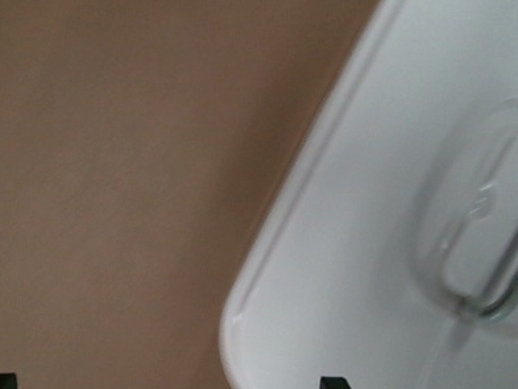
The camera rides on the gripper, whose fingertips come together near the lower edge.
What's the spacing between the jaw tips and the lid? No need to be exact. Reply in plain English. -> The distance separating the lid from the fingertips is 18 cm.
